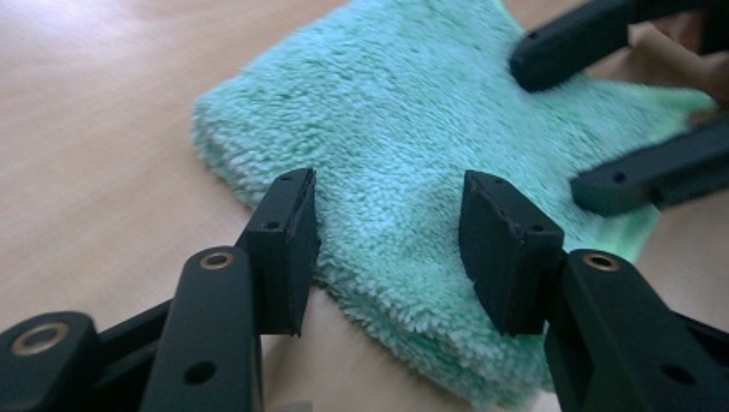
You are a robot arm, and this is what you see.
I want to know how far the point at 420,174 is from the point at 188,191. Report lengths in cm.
7
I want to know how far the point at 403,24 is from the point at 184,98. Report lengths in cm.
8
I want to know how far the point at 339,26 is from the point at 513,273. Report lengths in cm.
9
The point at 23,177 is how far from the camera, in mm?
108
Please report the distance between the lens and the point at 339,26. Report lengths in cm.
12
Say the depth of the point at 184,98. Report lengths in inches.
5
